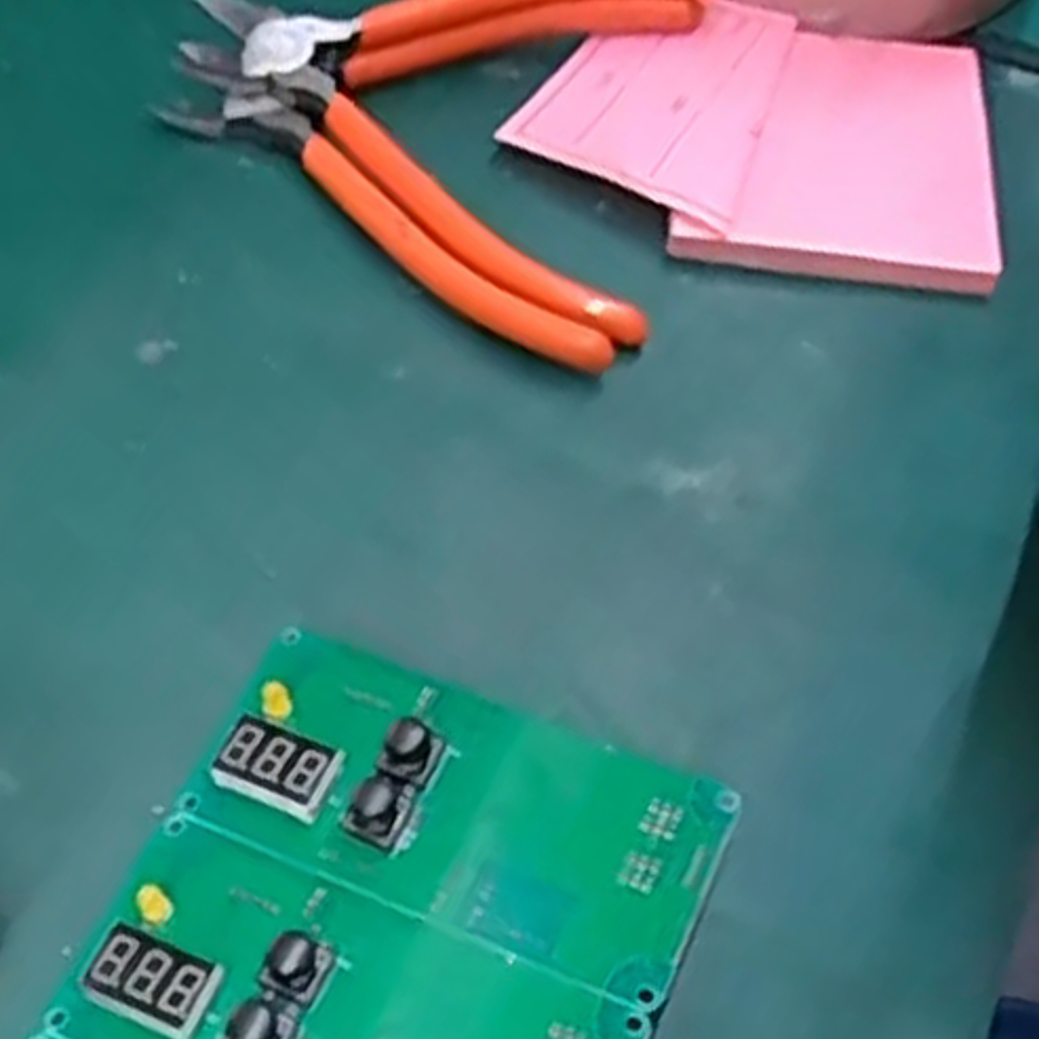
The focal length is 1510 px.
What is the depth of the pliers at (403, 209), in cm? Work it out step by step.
Edge pixels: (181, 47), (637, 347)
Actual size parallel to the image plane ≈ 14.4 cm
Size in the image = √((637 - 181)² + (347 - 47)²) = 546 px
Depth = focal length × actual size / size in the image = 1510 × 14.4 / 546 = 39.8 cm
